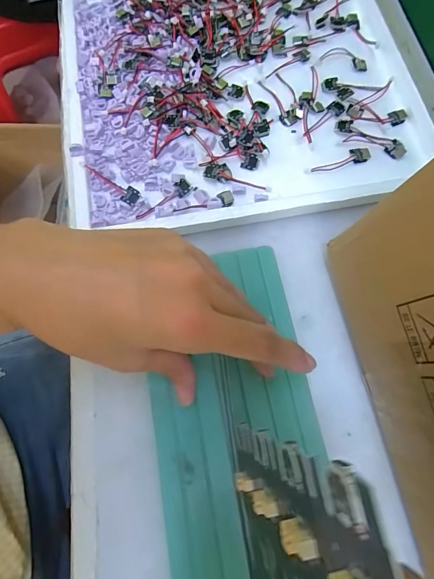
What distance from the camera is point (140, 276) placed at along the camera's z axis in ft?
0.54

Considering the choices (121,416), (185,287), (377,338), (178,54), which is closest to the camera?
(185,287)

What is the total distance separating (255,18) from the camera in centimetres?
29.0

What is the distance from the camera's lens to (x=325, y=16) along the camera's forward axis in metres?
0.30

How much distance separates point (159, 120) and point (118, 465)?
23.6cm

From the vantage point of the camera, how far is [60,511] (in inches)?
14.55

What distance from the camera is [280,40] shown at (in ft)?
0.95

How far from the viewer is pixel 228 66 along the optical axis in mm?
284

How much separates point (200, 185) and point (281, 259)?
3.18 inches

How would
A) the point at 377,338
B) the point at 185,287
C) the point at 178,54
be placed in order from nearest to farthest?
the point at 185,287 < the point at 377,338 < the point at 178,54

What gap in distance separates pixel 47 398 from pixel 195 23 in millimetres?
384

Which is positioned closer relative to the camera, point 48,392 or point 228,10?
point 228,10

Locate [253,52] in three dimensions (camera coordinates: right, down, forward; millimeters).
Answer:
(31, -200, 284)

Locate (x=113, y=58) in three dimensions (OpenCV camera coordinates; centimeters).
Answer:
(-8.5, -19.1, 27.4)

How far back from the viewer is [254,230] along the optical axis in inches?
10.64

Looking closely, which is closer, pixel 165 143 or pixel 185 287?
pixel 185 287

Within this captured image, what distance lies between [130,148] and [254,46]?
0.461 ft

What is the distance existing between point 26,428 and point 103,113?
0.987 ft

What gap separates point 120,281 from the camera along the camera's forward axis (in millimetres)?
165

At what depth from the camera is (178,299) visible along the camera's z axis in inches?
6.50

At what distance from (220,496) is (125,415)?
7.2 centimetres

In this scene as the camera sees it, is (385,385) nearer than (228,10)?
Yes

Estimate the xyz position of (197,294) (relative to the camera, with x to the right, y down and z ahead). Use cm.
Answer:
(-0.9, 0.1, 16.9)
